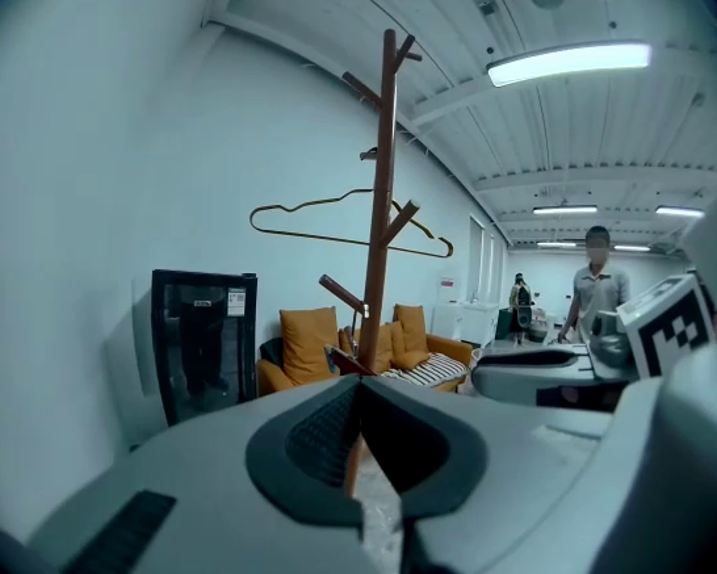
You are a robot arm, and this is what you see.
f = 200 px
Question: So how far away from us is the point at 497,172 in this picture? [mm] Number only.
Answer: 2497

Question: What's the camera's distance to the point at 336,390? [mm] Number only.
Answer: 96

Question: Which object, the point at 520,192 or the point at 259,221, has more distance to the camera?
Answer: point at 520,192

Question: Let me know whether the point at 434,397 is farther from the camera than 100 millimeters. (yes/no)
Answer: no

